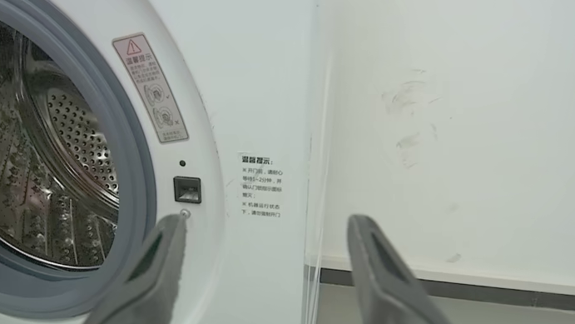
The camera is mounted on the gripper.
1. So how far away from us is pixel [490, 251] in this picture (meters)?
Approximately 0.914 meters.
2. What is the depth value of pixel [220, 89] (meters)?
Somewhere near 0.282 meters.
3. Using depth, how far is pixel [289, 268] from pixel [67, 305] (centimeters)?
They're about 24.6 centimeters apart.
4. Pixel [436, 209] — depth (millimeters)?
910 millimeters.
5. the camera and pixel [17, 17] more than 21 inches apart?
nope
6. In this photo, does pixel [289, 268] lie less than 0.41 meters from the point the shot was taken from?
yep
